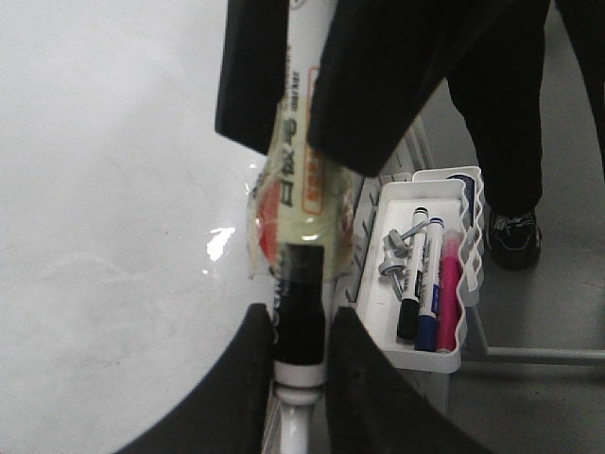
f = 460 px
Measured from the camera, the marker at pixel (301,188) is 11.0 cm away.
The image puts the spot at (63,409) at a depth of 17.0 cm.
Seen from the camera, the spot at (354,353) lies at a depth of 8.9 cm.
